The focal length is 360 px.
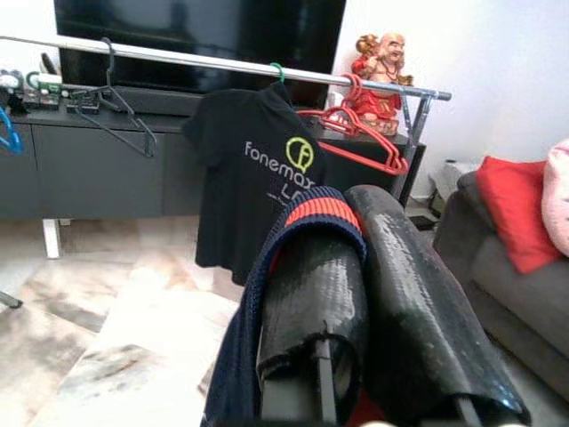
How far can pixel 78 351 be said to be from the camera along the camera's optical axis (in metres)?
1.020

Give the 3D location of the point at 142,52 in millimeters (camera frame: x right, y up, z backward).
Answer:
(-281, 307, -705)

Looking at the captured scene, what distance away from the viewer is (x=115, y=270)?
4.408ft

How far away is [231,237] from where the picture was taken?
1.030m

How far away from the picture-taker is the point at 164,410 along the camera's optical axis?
3.005 feet

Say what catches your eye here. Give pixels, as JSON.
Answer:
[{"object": "red collar band", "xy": [310, 210]}]

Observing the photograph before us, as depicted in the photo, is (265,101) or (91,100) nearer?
(265,101)

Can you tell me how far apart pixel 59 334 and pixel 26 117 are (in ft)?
2.116

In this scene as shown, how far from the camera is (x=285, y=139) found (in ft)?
2.673

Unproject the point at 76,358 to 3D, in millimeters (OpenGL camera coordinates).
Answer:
(-587, -418, -1003)

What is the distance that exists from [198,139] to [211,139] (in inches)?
2.09

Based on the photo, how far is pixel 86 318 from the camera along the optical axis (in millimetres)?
1127

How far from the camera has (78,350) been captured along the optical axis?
3.365ft

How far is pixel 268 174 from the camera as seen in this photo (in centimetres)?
86.7

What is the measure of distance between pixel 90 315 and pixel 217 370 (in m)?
1.244

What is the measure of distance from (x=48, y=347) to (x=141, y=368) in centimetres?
27.6

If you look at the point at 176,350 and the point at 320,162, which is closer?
the point at 320,162

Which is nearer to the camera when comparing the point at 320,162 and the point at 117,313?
the point at 320,162
